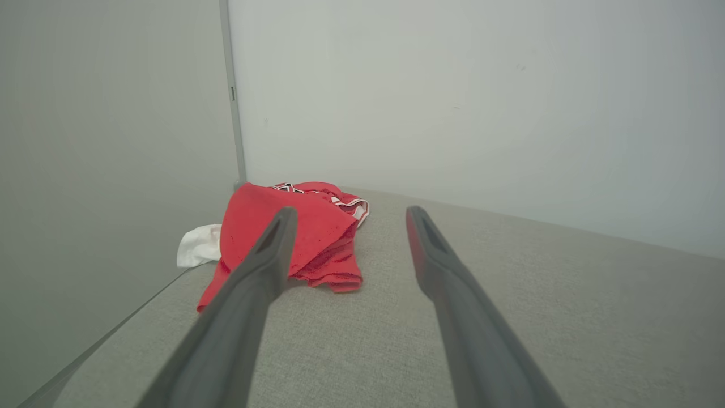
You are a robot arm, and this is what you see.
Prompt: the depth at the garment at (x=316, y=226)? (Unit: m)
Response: 0.321 metres

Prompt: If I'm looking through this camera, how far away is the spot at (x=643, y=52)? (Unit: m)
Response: 0.471 metres

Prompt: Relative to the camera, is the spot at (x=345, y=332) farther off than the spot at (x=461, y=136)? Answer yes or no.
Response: No

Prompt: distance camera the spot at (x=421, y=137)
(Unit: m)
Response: 0.660 metres

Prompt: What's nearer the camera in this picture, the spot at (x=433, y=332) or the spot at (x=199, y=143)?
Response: The spot at (x=433, y=332)

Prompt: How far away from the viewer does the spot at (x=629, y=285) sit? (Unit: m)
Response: 0.319 metres

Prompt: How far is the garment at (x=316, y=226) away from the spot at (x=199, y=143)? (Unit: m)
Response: 0.545 metres

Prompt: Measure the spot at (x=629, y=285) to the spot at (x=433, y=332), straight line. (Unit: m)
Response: 0.266 metres

